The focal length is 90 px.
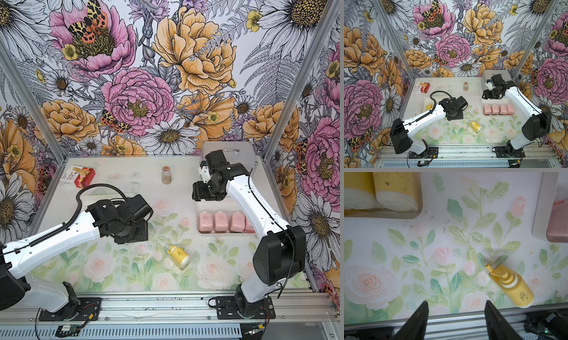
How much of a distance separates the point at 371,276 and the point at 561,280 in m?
0.553

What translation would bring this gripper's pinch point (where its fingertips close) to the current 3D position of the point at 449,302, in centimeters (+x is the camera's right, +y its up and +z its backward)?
(-2.0, -7.1, -16.8)

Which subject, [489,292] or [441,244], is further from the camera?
[489,292]

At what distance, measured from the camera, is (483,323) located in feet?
0.988

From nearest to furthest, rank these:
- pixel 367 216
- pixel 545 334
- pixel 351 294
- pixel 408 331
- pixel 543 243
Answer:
1. pixel 408 331
2. pixel 367 216
3. pixel 351 294
4. pixel 543 243
5. pixel 545 334

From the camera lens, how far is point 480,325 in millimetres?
301

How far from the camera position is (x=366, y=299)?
0.230 metres

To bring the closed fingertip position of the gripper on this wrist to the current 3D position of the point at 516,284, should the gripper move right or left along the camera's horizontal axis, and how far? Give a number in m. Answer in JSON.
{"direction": "right", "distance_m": 0.118}

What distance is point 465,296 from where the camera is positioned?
0.884ft

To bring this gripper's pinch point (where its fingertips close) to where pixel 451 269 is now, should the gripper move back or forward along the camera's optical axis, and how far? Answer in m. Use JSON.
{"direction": "forward", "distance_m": 0.148}

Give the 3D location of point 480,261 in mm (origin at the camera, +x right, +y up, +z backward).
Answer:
(64, -13, -252)

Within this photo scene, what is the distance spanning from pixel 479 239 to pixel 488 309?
17.6 centimetres

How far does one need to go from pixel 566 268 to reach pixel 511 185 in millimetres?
311

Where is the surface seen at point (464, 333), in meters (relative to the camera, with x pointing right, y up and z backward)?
(0.027, -0.225, -0.298)

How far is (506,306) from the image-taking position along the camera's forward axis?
0.982 feet

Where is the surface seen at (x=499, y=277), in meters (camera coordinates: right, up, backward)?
(0.096, -0.045, -0.206)

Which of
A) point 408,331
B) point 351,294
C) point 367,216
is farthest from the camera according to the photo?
point 351,294

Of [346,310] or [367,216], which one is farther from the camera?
[346,310]

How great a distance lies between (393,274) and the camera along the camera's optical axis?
226 millimetres

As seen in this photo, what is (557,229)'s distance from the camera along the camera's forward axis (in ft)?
0.654

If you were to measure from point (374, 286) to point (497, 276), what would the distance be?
294 mm

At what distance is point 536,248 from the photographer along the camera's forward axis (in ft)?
0.880

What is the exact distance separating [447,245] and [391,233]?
4.87 inches

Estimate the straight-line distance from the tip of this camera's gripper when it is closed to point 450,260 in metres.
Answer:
0.148

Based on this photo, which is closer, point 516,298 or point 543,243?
point 516,298

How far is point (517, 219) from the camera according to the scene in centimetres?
24.1
